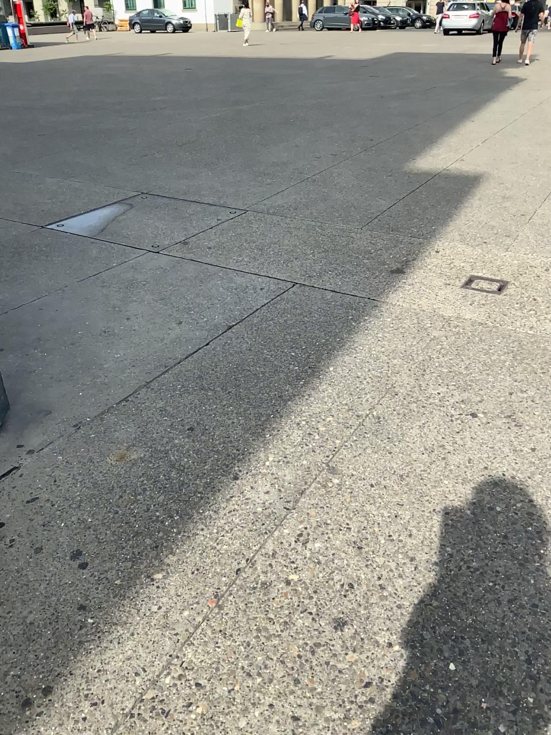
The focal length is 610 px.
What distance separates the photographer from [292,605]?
1.76 metres

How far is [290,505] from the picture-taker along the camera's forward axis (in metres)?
2.12

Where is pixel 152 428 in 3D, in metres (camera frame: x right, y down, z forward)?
(-0.50, 0.28, 2.52)

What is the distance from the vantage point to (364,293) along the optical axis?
3746mm

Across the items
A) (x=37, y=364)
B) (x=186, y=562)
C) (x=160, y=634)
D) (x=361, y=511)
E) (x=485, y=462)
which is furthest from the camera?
(x=37, y=364)

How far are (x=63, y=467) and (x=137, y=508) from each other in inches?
15.4

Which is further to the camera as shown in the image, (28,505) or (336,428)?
(336,428)

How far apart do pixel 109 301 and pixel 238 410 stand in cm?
143

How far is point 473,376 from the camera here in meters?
2.85

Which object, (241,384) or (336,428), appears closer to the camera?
(336,428)

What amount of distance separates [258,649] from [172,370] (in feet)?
5.07

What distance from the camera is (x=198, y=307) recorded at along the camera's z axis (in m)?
3.57

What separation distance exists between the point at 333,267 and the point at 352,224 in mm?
965

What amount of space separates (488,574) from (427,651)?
0.34 m

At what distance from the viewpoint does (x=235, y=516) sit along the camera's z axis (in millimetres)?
2072

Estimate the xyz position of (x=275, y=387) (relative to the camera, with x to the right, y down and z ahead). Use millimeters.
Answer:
(5, 128, 2783)

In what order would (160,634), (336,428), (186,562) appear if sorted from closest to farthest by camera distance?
(160,634)
(186,562)
(336,428)

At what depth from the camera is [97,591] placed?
1808mm

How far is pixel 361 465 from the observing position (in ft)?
7.53

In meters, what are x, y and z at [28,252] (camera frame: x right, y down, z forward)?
(-1.76, -0.77, 4.39)

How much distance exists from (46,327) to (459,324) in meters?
2.27

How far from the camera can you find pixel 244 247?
4.48 m

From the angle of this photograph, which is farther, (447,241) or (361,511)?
(447,241)
